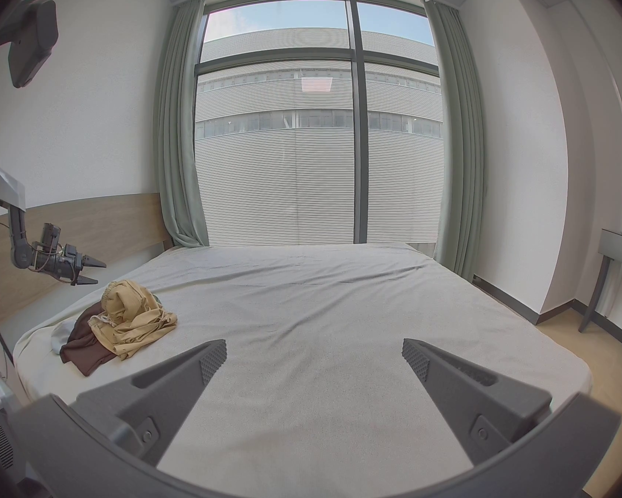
Okay, point <437, 284> versus point <480, 279>: which one's closer to the camera?
Point <437, 284>.

Okay, point <347, 398> versus point <333, 115>: which one's closer to the camera?
Point <347, 398>.

What's the camera depth reading for point <334, 139>?
Approx. 4.7ft.

How far from the camera would you say point <372, 227> is?
Approx. 4.9ft.

Please tell me the depth of point <156, 249> as seen from the camera.
Approx. 4.2ft.

Please give distance of point <333, 115> from point <372, 227>.
Approx. 3.2ft.

